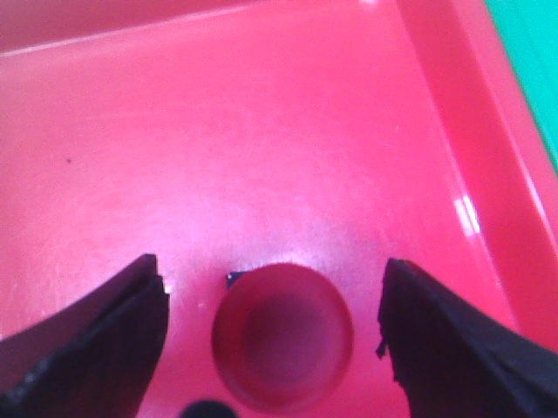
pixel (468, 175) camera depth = 20.7 cm
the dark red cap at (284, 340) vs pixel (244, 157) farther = Pixel (244, 157)
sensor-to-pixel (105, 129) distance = 20.0 cm
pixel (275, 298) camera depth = 11.5 cm
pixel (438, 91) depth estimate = 21.5 cm
